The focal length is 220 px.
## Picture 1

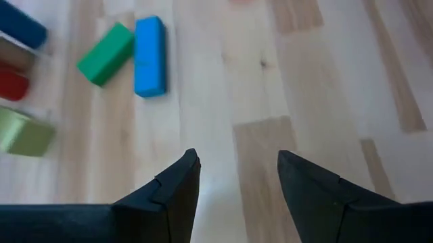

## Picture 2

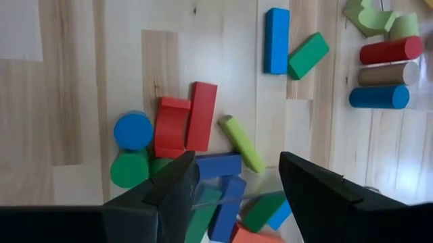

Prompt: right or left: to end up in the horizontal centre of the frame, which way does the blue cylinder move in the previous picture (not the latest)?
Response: right

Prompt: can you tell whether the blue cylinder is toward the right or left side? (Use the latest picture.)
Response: left

